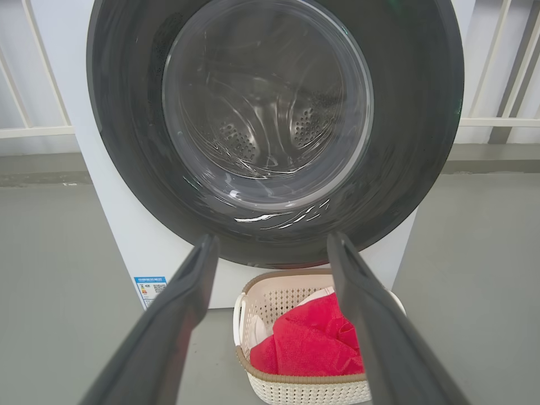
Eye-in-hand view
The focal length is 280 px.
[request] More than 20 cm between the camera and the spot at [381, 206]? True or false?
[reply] true
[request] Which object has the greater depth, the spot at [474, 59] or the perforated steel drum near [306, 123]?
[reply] the spot at [474, 59]
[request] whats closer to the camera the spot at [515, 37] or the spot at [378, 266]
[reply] the spot at [378, 266]
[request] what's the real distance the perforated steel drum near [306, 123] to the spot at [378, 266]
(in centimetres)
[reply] 33.4 cm
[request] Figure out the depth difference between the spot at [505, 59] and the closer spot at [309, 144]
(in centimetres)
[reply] 70.2 cm
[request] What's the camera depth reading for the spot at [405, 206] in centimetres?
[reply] 46.8 cm
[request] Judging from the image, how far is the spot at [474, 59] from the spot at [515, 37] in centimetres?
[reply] 17.9 cm
